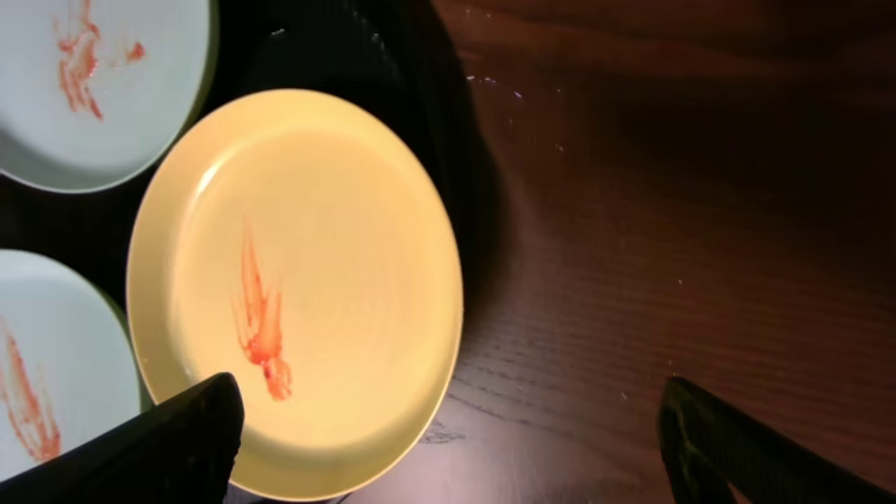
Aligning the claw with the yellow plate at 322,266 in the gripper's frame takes 5.9 centimetres to the left and 2.6 centimetres down.
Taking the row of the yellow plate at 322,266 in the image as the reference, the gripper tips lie below it.
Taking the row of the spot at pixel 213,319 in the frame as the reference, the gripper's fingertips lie below it.
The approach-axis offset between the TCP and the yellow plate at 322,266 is 12.2 centimetres.
